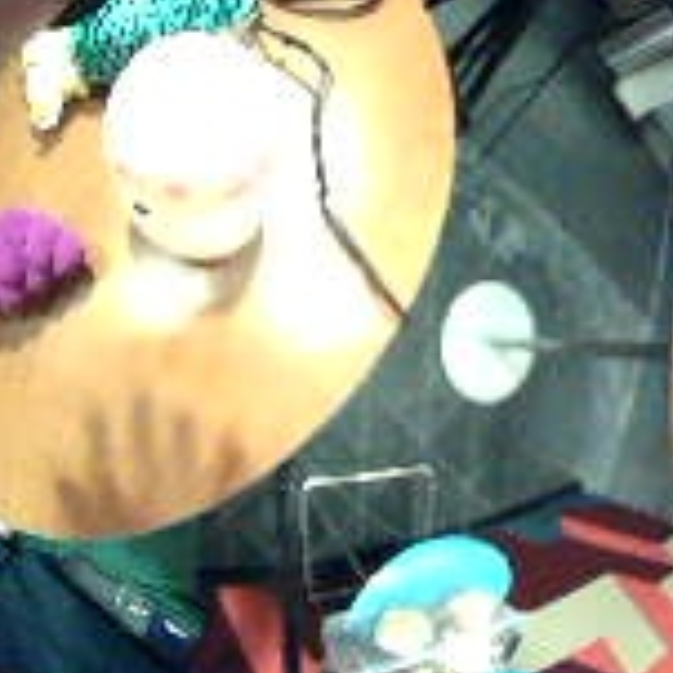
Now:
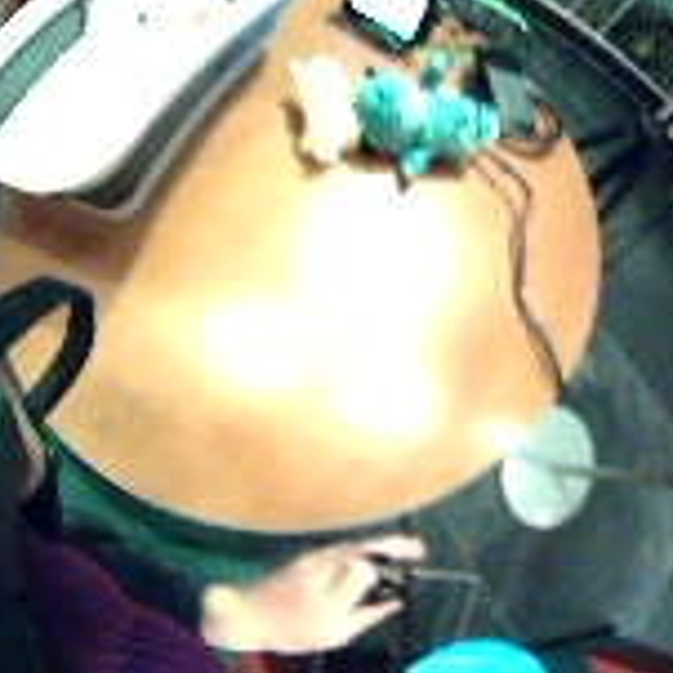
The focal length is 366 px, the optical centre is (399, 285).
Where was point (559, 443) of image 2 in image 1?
[496, 316]
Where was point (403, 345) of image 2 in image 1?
[163, 315]
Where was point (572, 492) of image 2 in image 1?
[517, 365]
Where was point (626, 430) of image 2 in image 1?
[565, 295]
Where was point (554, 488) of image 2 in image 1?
[499, 361]
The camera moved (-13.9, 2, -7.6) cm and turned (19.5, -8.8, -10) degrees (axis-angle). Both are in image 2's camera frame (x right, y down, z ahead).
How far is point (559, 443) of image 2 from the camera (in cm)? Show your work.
Match in image 1: (496, 316)
Lens distortion: too large to triangulate
Depth by eye ≈ 137.0 cm
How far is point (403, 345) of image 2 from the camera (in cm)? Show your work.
Match in image 1: (163, 315)
Lens distortion: too large to triangulate
Depth by eye ≈ 29.9 cm
